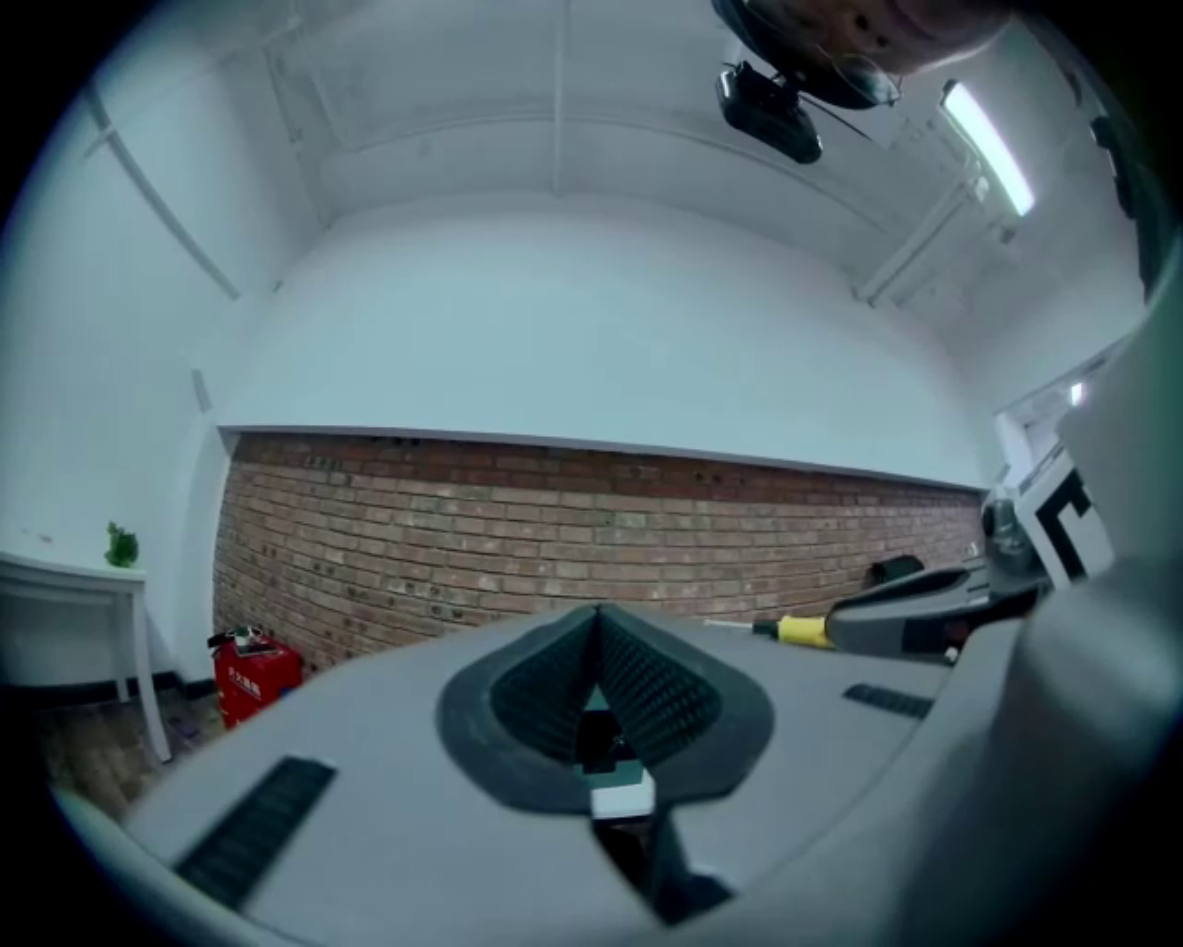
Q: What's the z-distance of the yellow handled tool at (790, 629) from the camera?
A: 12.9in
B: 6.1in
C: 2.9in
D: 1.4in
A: B
